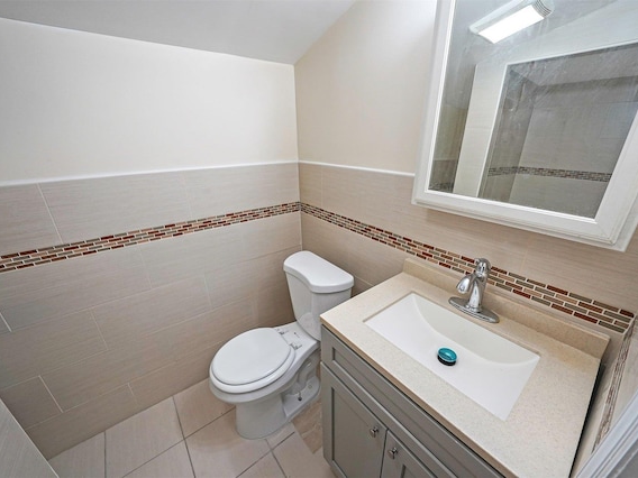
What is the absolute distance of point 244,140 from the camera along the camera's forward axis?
142 cm

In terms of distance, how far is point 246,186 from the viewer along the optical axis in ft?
4.88

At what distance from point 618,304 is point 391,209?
2.47ft

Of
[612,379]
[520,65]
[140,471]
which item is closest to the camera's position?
[612,379]

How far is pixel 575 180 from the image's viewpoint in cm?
68

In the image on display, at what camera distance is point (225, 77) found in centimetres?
129

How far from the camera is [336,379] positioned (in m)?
0.95

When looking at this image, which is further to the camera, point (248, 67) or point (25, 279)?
point (248, 67)

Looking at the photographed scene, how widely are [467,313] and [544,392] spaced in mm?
300

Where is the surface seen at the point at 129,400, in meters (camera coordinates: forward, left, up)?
(1.49, 1.03, -0.88)

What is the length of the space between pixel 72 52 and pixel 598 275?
6.10 ft

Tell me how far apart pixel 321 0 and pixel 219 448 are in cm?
212

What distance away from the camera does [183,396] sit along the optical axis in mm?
1634

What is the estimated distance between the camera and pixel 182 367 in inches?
63.3

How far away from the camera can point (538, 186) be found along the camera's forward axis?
750 millimetres

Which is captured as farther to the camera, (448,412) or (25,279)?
(25,279)

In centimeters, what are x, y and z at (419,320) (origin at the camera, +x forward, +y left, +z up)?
(99, -39, -31)

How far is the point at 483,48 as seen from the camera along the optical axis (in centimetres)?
80

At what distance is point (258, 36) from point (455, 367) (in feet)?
5.05

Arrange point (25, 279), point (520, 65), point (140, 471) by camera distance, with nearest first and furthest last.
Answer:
point (520, 65) < point (25, 279) < point (140, 471)

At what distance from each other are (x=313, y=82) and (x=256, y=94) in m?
0.31

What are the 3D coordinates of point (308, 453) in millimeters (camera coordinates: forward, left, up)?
(1319, 47, -1076)

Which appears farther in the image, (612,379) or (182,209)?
(182,209)
